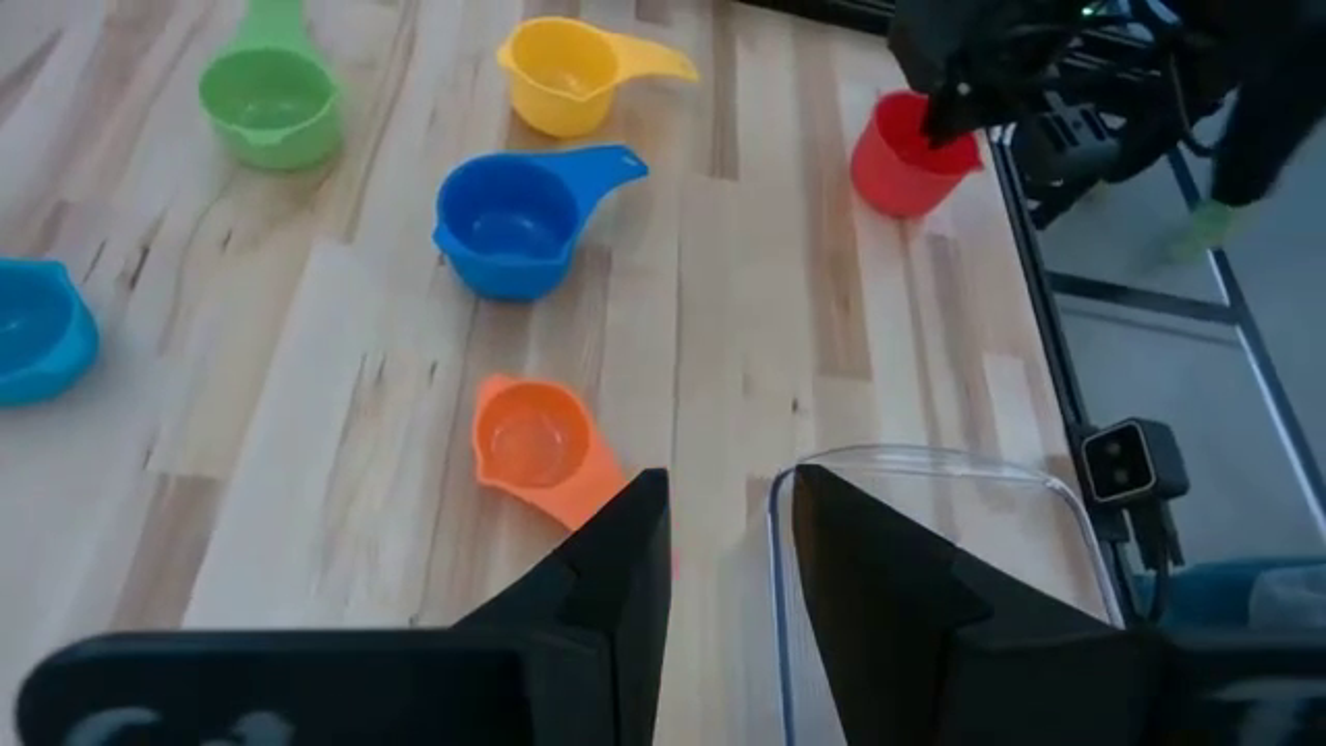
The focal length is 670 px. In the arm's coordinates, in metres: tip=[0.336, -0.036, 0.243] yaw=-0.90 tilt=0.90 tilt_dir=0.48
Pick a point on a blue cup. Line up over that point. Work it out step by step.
Blue cup: pixel (519, 197)
Where the gripper would land: (570, 675)
Error right in the picture ≈ -0.055 m
Error up in the picture ≈ 0.266 m
Picture right, in the arm's axes = (cos(yaw), sin(yaw)) = (cos(-0.90), sin(-0.90)) = (0.622, -0.783)
Picture up, in the arm's axes = (-sin(yaw), cos(yaw)) = (0.783, 0.622)
Move = error right × picture right + error up × picture up = -0.055 × (0.622, -0.783) + 0.266 × (0.783, 0.622) = (0.174, 0.209) m
Goal = tip + move = (0.336, -0.036) + (0.174, 0.209) = (0.510, 0.173) m
Distance to move = √(0.174² + 0.209²) = 0.272 m
Already lined up (within 0.02 m)? 0.272 ≥ 0.02, so no
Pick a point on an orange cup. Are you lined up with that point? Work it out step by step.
Orange cup: pixel (545, 458)
Where the gripper would land: (570, 675)
Error right in the picture ≈ -0.022 m
Error up in the picture ≈ 0.103 m
Picture right, in the arm's axes = (cos(yaw), sin(yaw)) = (cos(-0.90), sin(-0.90)) = (0.622, -0.783)
Picture up, in the arm's axes = (-sin(yaw), cos(yaw)) = (0.783, 0.622)
Move = error right × picture right + error up × picture up = -0.022 × (0.622, -0.783) + 0.103 × (0.783, 0.622) = (0.067, 0.081) m
Goal = tip + move = (0.336, -0.036) + (0.067, 0.081) = (0.403, 0.045) m
Distance to move = √(0.067² + 0.081²) = 0.105 m
Lined up (within 0.02 m)? 0.105 ≥ 0.02, so no
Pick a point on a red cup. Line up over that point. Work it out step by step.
Red cup: pixel (908, 173)
Where the gripper would land: (570, 675)
Error right in the picture ≈ 0.206 m
Error up in the picture ≈ 0.323 m
Picture right, in the arm's axes = (cos(yaw), sin(yaw)) = (cos(-0.90), sin(-0.90)) = (0.622, -0.783)
Picture up, in the arm's axes = (-sin(yaw), cos(yaw)) = (0.783, 0.622)
Move = error right × picture right + error up × picture up = 0.206 × (0.622, -0.783) + 0.323 × (0.783, 0.622) = (0.381, 0.040) m
Goal = tip + move = (0.336, -0.036) + (0.381, 0.040) = (0.717, 0.004) m
Distance to move = √(0.381² + 0.040²) = 0.383 m
Already lined up (within 0.02 m)? 0.383 ≥ 0.02, so no
